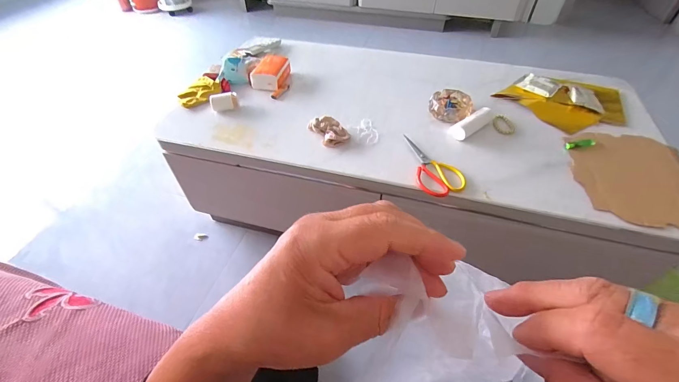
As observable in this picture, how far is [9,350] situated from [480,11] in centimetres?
284.1

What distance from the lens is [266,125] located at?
0.92 m

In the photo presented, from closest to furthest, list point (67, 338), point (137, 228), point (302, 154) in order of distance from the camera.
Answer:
point (67, 338) < point (302, 154) < point (137, 228)

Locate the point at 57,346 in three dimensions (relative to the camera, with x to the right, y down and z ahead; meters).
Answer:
(-0.463, 0.255, 0.535)

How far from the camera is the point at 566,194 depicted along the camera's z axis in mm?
750

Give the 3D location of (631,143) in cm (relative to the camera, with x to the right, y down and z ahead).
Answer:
(77.4, -12.5, 86.3)

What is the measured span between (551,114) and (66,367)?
1257 millimetres

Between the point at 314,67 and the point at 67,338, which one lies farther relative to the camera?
the point at 314,67

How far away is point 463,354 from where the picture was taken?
31.2cm

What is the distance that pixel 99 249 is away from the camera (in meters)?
1.14

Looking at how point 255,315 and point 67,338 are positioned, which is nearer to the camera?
point 255,315

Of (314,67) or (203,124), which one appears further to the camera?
(314,67)

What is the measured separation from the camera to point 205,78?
1.04 metres

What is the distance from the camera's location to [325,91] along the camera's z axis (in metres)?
1.07

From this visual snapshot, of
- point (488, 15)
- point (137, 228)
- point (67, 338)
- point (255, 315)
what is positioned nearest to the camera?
point (255, 315)

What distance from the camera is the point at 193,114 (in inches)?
39.45

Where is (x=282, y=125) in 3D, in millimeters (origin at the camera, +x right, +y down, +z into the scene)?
(-162, -184, 920)

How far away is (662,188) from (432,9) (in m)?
2.06

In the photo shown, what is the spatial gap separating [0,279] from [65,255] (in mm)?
588

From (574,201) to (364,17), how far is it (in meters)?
2.19

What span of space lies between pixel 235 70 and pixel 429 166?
0.71 metres

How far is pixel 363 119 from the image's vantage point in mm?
948

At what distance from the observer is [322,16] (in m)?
2.50
